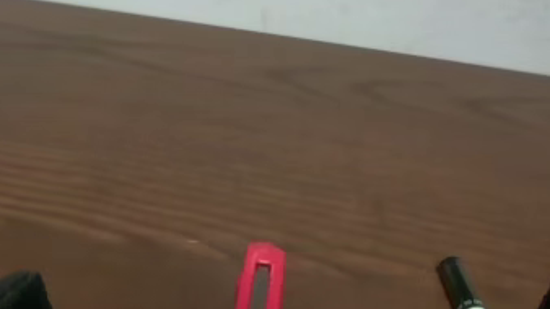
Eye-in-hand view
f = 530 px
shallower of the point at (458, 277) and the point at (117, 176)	the point at (458, 277)
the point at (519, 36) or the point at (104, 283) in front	the point at (104, 283)
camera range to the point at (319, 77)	544 mm
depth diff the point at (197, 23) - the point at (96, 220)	278 mm
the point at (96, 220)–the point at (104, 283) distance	54 mm
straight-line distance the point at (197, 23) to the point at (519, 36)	374 mm
